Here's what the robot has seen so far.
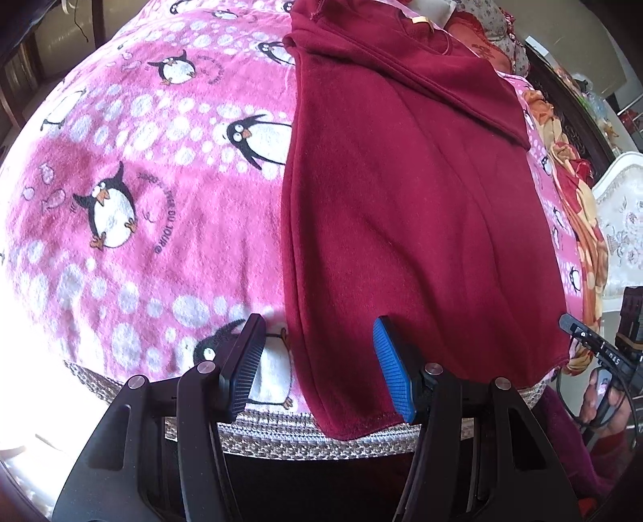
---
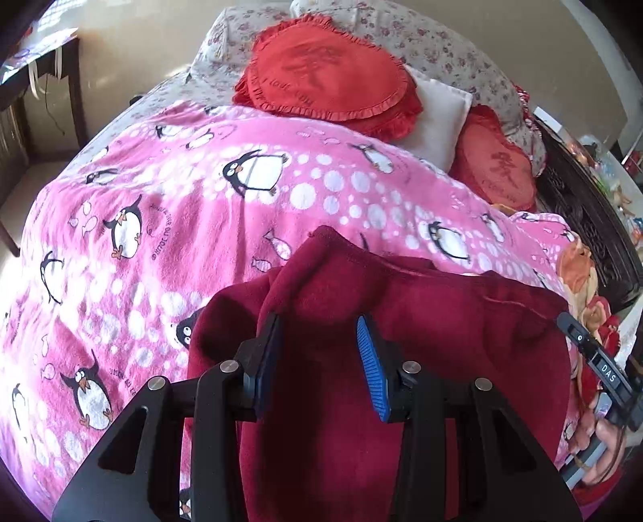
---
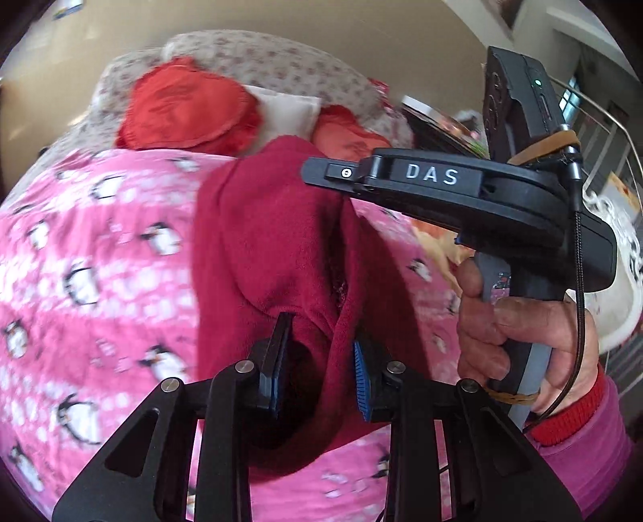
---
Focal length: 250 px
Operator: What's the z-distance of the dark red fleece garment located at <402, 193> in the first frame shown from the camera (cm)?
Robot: ~16.3 cm
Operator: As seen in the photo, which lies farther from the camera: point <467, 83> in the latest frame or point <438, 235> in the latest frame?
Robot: point <467, 83> in the latest frame
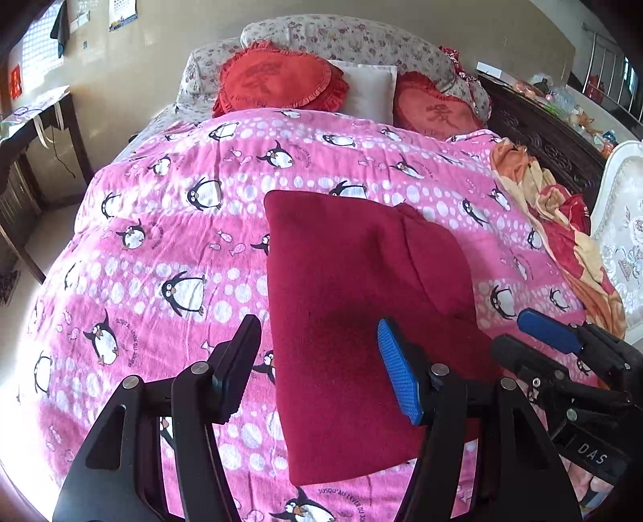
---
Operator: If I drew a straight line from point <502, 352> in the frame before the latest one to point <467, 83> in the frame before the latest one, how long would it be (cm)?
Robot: ~203.4 cm
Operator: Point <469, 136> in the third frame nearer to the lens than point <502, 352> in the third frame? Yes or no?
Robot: no
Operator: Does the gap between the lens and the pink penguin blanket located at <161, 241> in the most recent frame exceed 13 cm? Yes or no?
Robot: yes
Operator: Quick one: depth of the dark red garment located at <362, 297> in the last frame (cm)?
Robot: ~17.7 cm
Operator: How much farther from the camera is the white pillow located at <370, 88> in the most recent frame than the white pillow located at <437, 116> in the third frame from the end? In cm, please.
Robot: 15.9 cm
